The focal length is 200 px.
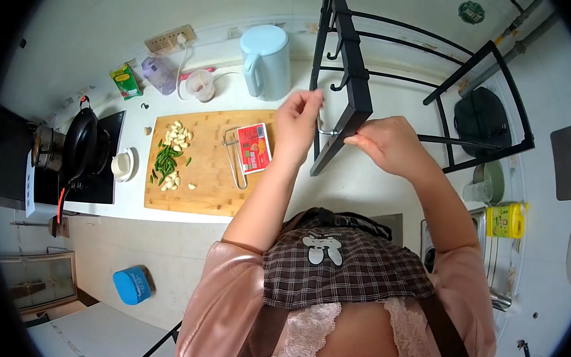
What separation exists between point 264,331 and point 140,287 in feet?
4.836

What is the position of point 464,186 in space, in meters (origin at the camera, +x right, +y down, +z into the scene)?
(0.753, 0.036, 0.605)

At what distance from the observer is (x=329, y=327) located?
17.0cm

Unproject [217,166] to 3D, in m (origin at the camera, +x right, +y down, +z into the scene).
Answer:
(-0.218, -0.040, 0.622)

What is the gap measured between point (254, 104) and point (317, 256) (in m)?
0.551

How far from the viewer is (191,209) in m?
0.603

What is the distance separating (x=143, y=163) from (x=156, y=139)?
0.107 m

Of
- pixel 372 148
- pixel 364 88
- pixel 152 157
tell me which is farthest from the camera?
pixel 152 157

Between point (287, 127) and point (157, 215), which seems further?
point (157, 215)

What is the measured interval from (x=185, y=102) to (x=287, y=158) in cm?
64.1

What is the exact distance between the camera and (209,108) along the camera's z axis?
69.0 centimetres

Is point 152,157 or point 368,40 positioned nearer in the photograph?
point 368,40

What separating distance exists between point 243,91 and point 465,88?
3.545 feet

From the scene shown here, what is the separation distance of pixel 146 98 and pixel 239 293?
2.881ft

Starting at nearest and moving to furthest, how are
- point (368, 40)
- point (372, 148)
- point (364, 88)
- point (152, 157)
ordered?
point (364, 88) → point (372, 148) → point (368, 40) → point (152, 157)

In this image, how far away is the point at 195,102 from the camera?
27.14 inches

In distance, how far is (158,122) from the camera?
652 millimetres

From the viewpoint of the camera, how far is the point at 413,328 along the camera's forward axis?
0.142 meters

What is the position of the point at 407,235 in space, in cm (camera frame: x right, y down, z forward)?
(42.5, 20.2, 59.9)

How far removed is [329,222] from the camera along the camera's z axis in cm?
40.0

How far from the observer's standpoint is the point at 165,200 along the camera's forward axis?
608mm

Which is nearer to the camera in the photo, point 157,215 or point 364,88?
point 364,88

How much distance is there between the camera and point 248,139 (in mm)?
588
